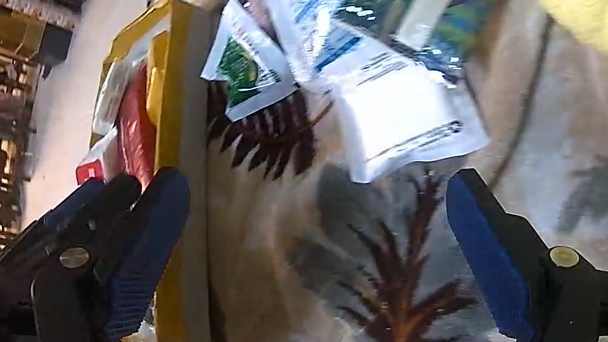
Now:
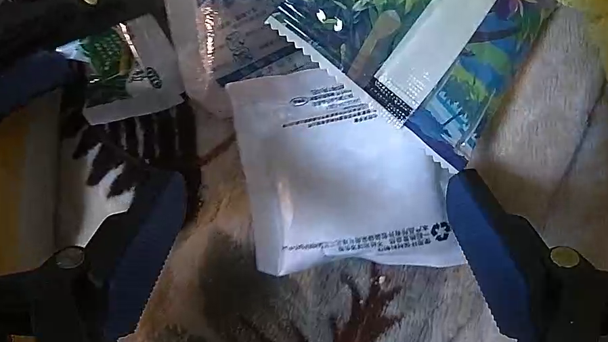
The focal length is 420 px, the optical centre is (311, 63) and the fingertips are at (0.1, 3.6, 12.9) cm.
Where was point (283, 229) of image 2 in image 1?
[364, 150]
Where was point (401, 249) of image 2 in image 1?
[434, 143]
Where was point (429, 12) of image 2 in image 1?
out of view
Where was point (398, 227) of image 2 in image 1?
[429, 128]
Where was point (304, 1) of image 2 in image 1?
[349, 6]
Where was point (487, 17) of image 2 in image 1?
out of view
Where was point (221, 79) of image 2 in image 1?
[318, 66]
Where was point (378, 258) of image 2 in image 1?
[424, 156]
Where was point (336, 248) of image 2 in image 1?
[395, 151]
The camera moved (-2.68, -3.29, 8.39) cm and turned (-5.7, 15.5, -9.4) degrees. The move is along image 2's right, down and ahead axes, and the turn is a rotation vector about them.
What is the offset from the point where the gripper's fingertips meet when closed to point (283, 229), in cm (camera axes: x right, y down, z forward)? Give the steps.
Match in image 1: (364, 150)
Lens distortion: small
With the camera's turn undone = (364, 150) rotated by (5.7, -15.5, 9.4) degrees = (239, 106)
Shift in y = 106 − 229 = -123 px
Pixels from centre = 106 − 63 = 43 px
Depth = (focal length × move down − pixels from centre × move ahead) ÷ shift = (420 × (-3.29) − 43 × 8.39) ÷ (-123) = (-1381.8 − 360.77) ÷ (-123) = -1742.57 ÷ (-123) = 14.2 cm
Right of the camera ≈ -1.0 cm
Down from the camera ≈ 5.9 cm
Offset = (right, down, depth) − fingertips = (-1.0, 5.9, 14.2) − (0.1, 3.6, 12.9) = (-1.1, 2.3, 1.3) cm
Is that point where the fingertips would close? no
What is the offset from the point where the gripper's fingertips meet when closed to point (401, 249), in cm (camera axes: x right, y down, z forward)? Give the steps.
Match in image 1: (434, 143)
Lens distortion: significant, but it mostly cancels in the depth
With the camera's turn undone = (434, 143) rotated by (5.7, -15.5, 9.4) degrees = (306, 107)
Shift in y = 107 − 249 = -142 px
Pixels from centre = 107 − 63 = 44 px
Depth = (focal length × move down − pixels from centre × move ahead) ÷ shift = (420 × (-3.29) − 44 × 8.39) ÷ (-142) = (-1381.8 − 369.16) ÷ (-142) = -1750.96 ÷ (-142) = 12.3 cm
Right of the camera ≈ 2.9 cm
Down from the camera ≈ 6.0 cm
Offset = (right, down, depth) − fingertips = (2.9, 6.0, 12.3) − (0.1, 3.6, 12.9) = (2.8, 2.4, -0.6) cm
Is that point where the fingertips would close? no
